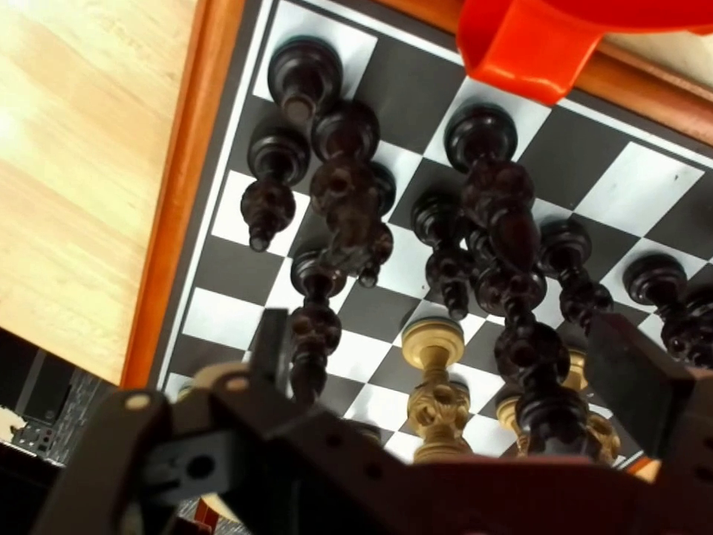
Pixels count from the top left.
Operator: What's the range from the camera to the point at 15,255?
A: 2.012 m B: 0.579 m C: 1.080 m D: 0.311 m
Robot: D: 0.311 m
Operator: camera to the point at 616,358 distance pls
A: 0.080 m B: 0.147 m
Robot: B: 0.147 m
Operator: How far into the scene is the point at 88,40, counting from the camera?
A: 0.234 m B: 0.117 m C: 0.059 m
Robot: A: 0.234 m
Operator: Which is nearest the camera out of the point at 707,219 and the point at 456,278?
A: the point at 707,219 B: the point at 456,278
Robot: B: the point at 456,278
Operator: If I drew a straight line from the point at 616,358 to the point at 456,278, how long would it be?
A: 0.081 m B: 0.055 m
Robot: A: 0.081 m
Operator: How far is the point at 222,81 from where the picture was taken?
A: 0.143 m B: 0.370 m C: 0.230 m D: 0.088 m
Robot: C: 0.230 m
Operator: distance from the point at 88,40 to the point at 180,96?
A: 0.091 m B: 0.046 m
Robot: B: 0.046 m
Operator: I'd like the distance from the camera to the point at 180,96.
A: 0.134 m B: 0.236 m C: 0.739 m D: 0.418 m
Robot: B: 0.236 m
